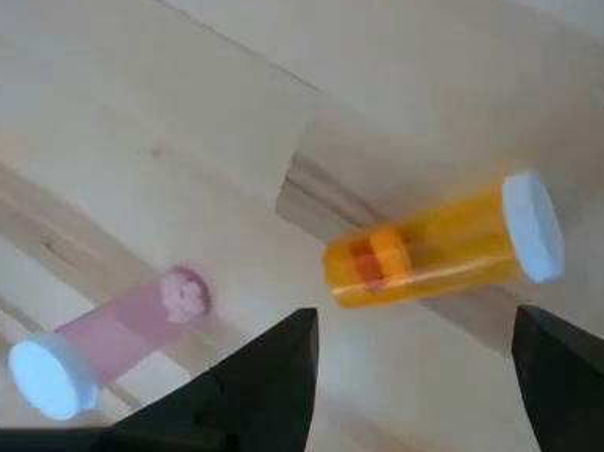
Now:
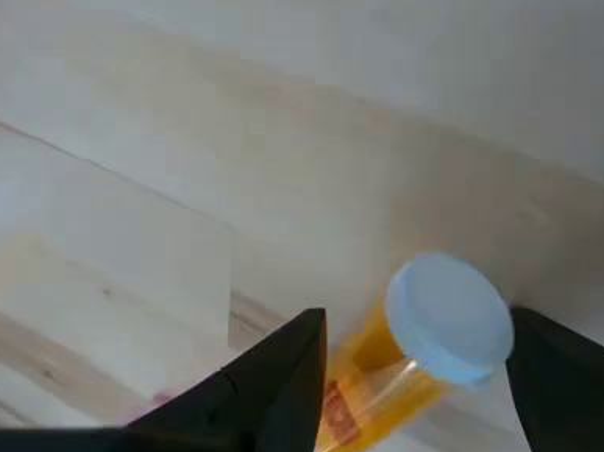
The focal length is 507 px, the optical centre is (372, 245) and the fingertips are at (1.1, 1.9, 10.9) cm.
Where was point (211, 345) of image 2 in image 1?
[256, 214]
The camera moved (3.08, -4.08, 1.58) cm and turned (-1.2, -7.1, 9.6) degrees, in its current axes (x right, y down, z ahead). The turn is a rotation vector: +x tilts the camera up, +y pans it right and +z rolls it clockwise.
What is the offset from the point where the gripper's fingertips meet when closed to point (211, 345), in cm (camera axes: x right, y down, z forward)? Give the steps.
Same point in image 1: (256, 214)
Lens distortion: small
Corrected for the turn = (256, 214) rotated by (1.2, 7.1, -9.6) degrees = (316, 218)
Disparity in y = 218 - 345 = -127 px
Pixels from centre = 218 - 245 = -27 px
Depth = (focal length * move down - pixels from centre * move ahead) / disparity = (507 * (-4.08) - (-27) * 1.58) / (-127) = (-2068.56 - (-42.66)) / (-127) = -2025.9 / (-127) = 16.0 cm
Right of the camera = (x - centre x) * depth / focal length = (211 - 372) * 16.0 / 507 = -5.1 cm
Down from the camera = (y - centre y) * depth / focal length = (345 - 245) * 16.0 / 507 = 3.2 cm
From the fingertips = (right, down, depth) - fingertips = (-5.1, 3.2, 16.0) - (1.1, 1.9, 10.9) = (-6.2, 1.3, 5.1) cm
Between the fingers? no
